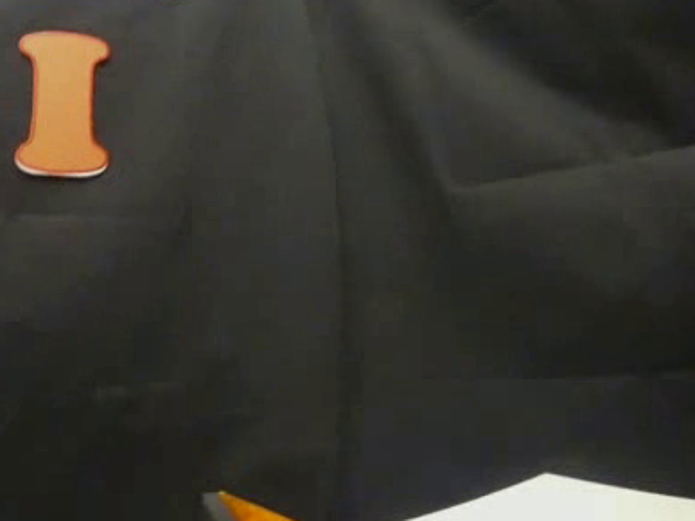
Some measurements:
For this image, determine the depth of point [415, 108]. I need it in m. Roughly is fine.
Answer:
About 1.22 m.
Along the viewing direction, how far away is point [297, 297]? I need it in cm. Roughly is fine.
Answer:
125 cm or so.
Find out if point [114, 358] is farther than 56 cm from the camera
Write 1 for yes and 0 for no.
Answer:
1
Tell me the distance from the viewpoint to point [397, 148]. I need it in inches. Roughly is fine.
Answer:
It's about 49 in away.
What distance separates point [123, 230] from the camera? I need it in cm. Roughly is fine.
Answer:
108 cm or so.
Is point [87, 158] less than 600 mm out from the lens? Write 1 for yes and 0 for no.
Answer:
0
